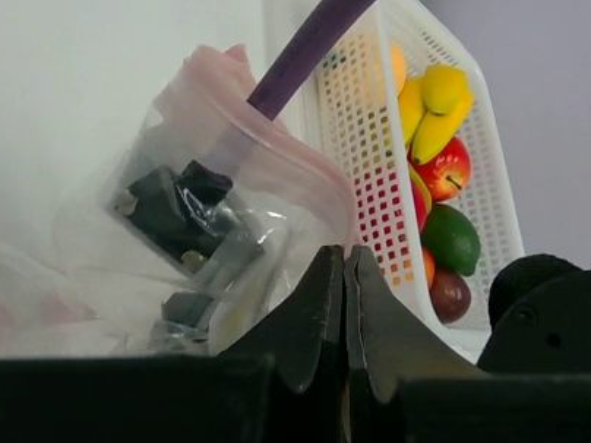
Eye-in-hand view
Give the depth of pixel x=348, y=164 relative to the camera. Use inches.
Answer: 20.3 inches
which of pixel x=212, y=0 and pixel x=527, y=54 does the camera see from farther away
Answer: pixel x=527, y=54
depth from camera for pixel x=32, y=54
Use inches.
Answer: 13.5 inches
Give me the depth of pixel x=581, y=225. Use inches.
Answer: 28.9 inches
